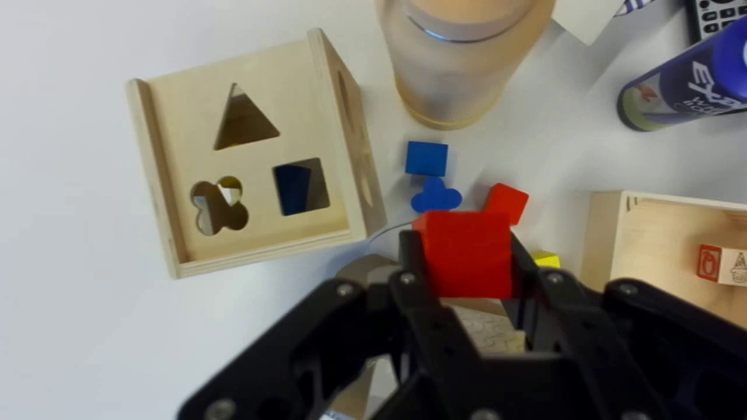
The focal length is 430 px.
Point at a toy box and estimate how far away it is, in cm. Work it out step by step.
Position in the image: (253, 164)
Edges: (234, 58), (281, 255)
Apparent span = √((281 - 234)² + (255 - 58)²) = 203 px
Actual span ≈ 13.7 cm
Distance from the camera = focal length · actual span / apparent span = 430 · 13.7 / 203 = 29.0 cm
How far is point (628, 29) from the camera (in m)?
0.384
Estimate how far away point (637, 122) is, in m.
0.365
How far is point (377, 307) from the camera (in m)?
0.121
